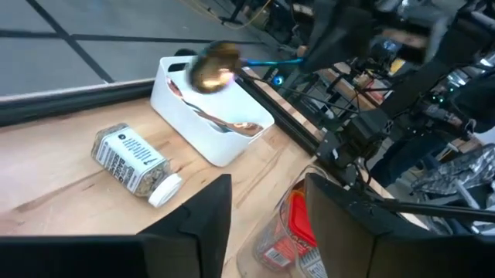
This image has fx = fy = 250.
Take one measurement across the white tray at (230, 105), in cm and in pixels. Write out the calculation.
Actual size ≈ 19.4 cm
Opposite edges: (160, 62), (247, 145)
Size in pixels = √((247 - 160)² + (145 - 62)²) = 120 px
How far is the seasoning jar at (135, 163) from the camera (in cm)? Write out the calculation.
Actual size ≈ 5.4 cm
Opposite edges: (120, 182), (151, 146)
Size in pixels = √((151 - 120)² + (182 - 146)²) = 48 px
Depth = focal length · actual size / size in pixels = 250 · 5.4 / 48 = 28.1 cm
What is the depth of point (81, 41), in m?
1.864
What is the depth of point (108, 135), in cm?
28.8
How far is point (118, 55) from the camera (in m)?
2.001
